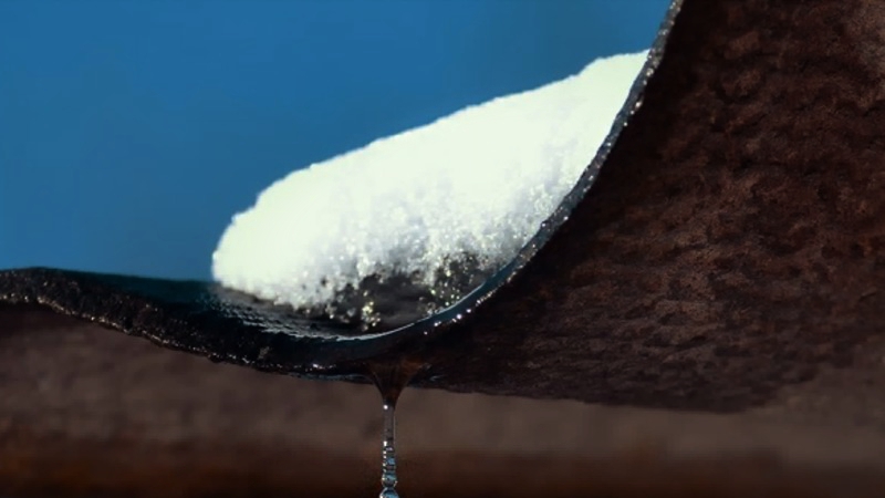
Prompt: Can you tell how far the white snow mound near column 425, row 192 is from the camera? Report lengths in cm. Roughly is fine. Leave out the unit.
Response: 13

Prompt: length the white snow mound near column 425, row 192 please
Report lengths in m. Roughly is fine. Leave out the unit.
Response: 0.04

